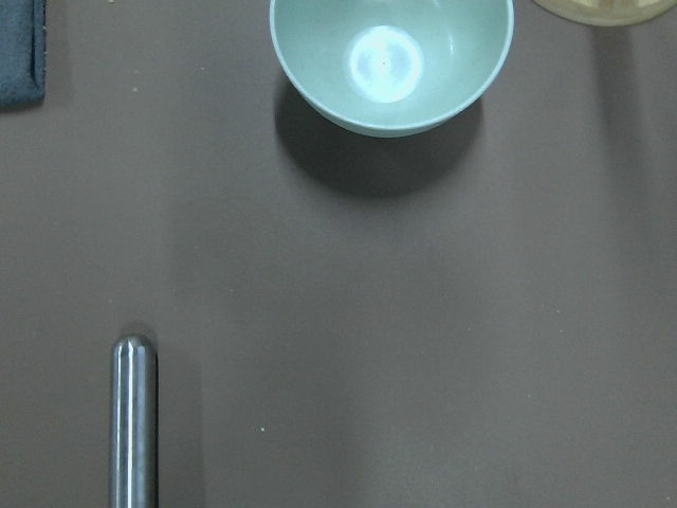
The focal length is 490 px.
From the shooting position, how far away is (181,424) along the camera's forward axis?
293mm

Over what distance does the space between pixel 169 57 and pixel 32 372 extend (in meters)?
0.218

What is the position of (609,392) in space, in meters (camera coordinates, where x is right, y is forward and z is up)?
(0.161, 0.292, -0.084)

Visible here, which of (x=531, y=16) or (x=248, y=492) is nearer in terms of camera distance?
(x=248, y=492)

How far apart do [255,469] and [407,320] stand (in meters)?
0.126

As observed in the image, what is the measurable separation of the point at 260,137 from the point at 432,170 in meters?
0.113

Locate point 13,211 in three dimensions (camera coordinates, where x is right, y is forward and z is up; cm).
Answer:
(-20.9, 31.3, 2.6)

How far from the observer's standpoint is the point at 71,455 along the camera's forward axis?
29.1 cm

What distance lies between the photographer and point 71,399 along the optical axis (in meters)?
0.296

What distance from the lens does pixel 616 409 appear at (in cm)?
29.0

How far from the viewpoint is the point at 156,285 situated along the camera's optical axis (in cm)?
30.5

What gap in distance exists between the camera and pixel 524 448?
0.288m

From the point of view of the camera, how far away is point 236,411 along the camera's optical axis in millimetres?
294

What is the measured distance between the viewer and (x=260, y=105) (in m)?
0.320

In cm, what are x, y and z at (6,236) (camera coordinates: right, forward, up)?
(-21.2, 31.1, 1.0)

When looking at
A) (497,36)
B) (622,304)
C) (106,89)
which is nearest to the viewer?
(497,36)

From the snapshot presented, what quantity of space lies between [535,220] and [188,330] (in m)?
0.226

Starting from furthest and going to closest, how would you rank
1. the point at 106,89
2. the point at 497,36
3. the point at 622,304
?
the point at 106,89 > the point at 622,304 > the point at 497,36

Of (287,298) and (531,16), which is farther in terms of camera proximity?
(531,16)

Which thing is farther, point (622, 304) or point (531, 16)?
point (531, 16)

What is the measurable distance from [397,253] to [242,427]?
140 millimetres

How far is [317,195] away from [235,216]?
54 millimetres

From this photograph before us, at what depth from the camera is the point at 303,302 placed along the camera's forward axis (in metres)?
0.302
